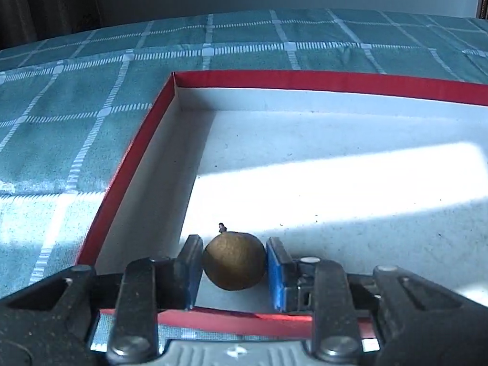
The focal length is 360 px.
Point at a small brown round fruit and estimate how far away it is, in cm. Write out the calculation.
Pixel: (234, 261)
Opposite edges: (224, 289), (245, 232)
Size in the image = √((245 - 224)² + (289 - 232)²) = 61 px
True size ≈ 2.5 cm
Distance from the camera = focal length · true size / size in the image = 360 · 2.5 / 61 = 14.8 cm
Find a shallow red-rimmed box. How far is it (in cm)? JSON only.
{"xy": [294, 79], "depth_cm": 26.6}
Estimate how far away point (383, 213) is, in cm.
19.4
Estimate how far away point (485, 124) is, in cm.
25.0
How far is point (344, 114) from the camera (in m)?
0.269
